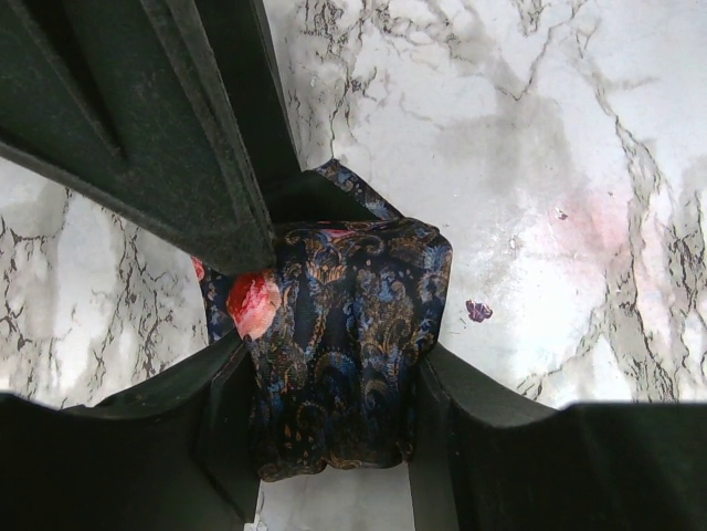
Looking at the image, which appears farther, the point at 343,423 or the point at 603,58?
the point at 603,58

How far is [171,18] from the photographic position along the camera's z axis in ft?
0.229

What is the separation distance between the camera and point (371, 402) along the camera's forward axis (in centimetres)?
10.2

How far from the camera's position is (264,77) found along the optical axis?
14.3cm

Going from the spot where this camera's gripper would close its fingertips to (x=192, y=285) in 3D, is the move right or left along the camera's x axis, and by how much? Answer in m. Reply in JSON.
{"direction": "left", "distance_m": 0.056}

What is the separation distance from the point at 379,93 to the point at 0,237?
164mm

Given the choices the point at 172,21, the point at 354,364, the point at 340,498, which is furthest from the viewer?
the point at 340,498

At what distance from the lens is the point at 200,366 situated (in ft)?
0.308

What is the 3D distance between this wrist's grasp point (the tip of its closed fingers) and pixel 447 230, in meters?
0.056

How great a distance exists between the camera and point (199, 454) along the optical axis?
0.163 feet

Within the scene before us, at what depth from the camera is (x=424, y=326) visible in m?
0.107

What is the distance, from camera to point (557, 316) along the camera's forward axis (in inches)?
6.15

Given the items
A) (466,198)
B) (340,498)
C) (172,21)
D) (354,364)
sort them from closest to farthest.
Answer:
(172,21), (354,364), (340,498), (466,198)

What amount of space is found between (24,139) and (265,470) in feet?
0.258

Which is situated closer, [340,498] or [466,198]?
[340,498]

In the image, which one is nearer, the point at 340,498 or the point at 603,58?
the point at 340,498

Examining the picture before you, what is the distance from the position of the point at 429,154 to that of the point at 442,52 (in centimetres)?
4.7

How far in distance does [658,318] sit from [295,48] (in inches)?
7.04

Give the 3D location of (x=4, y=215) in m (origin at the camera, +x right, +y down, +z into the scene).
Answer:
(-0.142, -0.022, 0.173)

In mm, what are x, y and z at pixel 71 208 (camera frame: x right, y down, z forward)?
(-115, -25, 173)

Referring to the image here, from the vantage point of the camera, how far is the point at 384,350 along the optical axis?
4.04 inches

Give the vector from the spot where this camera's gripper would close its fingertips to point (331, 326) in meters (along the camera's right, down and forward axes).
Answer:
(0.001, -0.006, -0.047)

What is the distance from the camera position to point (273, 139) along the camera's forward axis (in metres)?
0.150

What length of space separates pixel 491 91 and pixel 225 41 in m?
0.105

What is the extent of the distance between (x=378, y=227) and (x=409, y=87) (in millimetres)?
91

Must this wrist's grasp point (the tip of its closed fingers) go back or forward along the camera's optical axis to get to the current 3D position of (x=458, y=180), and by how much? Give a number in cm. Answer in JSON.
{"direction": "forward", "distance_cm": 2.0}

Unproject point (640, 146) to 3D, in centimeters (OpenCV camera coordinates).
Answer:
(11.2, -4.9, 16.9)
